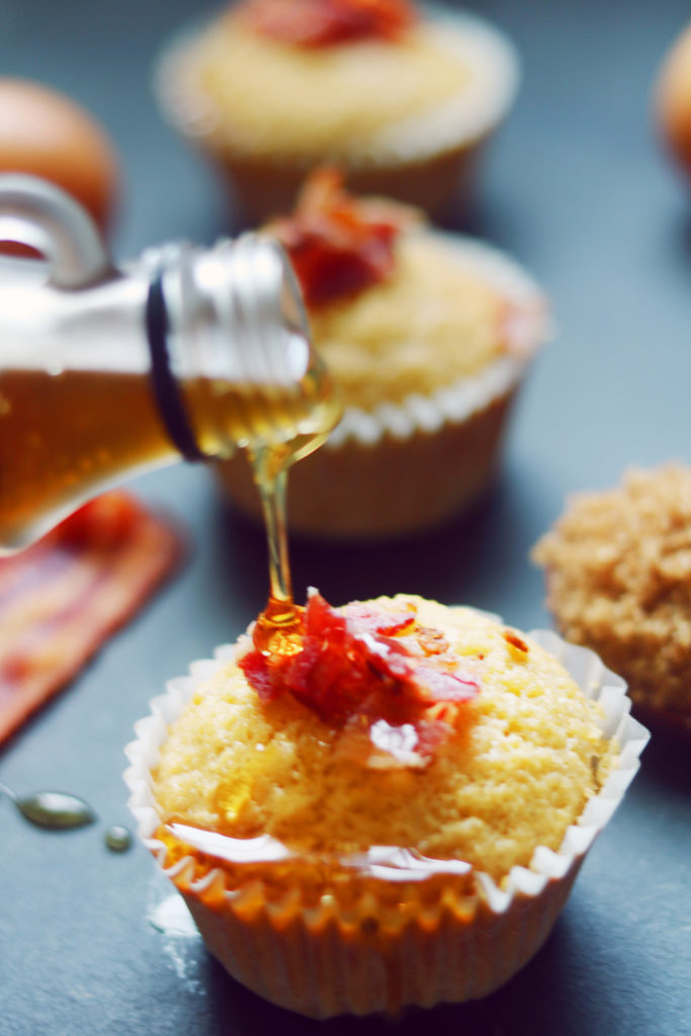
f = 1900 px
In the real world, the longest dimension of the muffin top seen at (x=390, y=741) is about 6.1 centimetres.
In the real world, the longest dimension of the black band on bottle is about 2.4 centimetres.
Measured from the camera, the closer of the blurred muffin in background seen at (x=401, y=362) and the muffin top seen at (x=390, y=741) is the muffin top.
